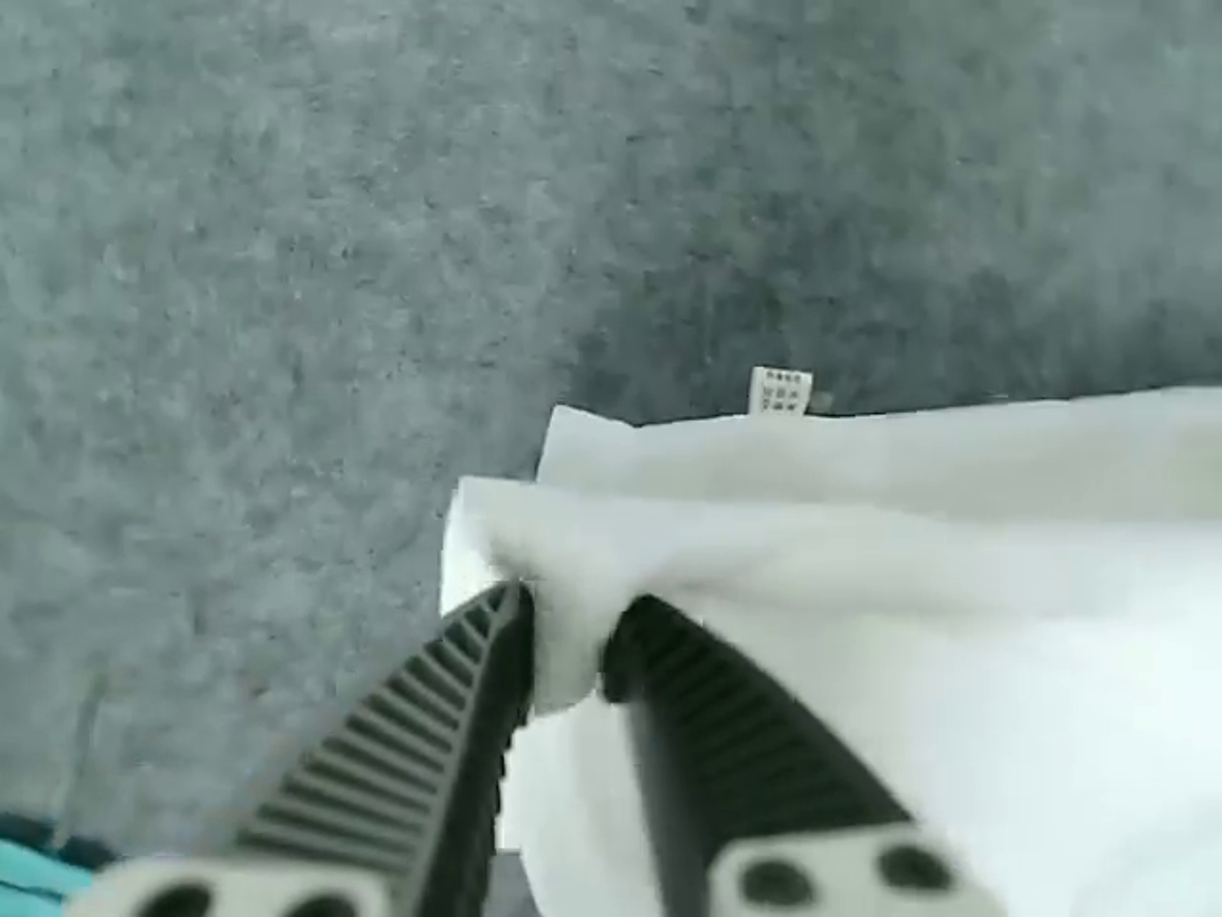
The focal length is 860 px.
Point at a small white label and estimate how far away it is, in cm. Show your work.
Position in the image: (778, 390)
Edge pixels: (750, 391), (813, 393)
Size in pixels = sqrt((813 - 750)^2 + (393 - 391)^2) = 63 px
Actual size ≈ 1.6 cm
Depth = focal length * actual size / size in pixels = 860 * 1.6 / 63 = 21.8 cm
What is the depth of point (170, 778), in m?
0.208
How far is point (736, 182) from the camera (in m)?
0.212
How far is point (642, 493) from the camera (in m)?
0.211
